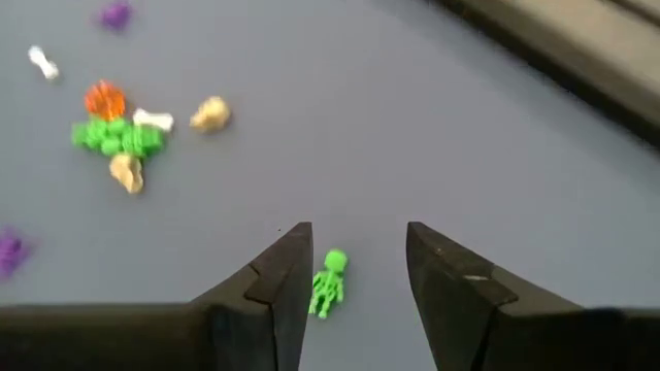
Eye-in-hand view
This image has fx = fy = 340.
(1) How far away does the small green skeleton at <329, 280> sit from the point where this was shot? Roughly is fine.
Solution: 17 cm.
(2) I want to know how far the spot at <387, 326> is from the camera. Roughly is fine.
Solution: 17 cm.
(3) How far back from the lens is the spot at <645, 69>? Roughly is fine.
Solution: 19 cm.
